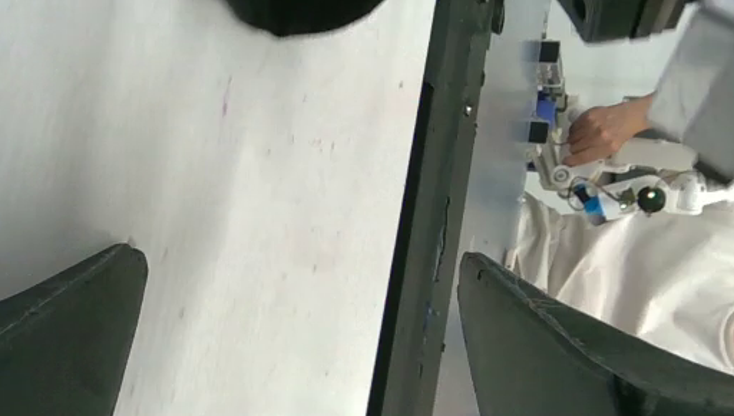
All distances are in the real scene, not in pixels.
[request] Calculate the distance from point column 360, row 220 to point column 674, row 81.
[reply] 19.3 centimeters
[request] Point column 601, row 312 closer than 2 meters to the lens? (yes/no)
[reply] yes
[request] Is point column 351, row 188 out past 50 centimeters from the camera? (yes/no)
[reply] no
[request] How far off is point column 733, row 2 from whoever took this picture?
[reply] 10.6 centimeters
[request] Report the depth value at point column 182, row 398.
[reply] 17.9 centimeters
